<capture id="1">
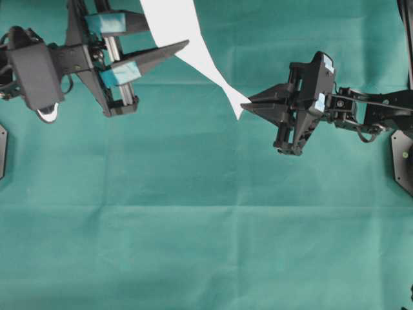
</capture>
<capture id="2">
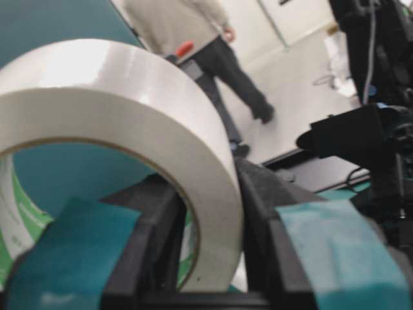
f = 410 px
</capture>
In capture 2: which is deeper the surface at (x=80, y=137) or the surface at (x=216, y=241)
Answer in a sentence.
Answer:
Of the surface at (x=80, y=137) and the surface at (x=216, y=241), the more distant from the viewpoint is the surface at (x=216, y=241).
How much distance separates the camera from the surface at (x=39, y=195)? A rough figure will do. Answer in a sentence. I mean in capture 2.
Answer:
The camera sees the surface at (x=39, y=195) at a depth of 47 centimetres.
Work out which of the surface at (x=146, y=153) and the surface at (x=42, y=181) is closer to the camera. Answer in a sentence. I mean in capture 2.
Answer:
Between the surface at (x=42, y=181) and the surface at (x=146, y=153), the nearer to the camera turns out to be the surface at (x=146, y=153).
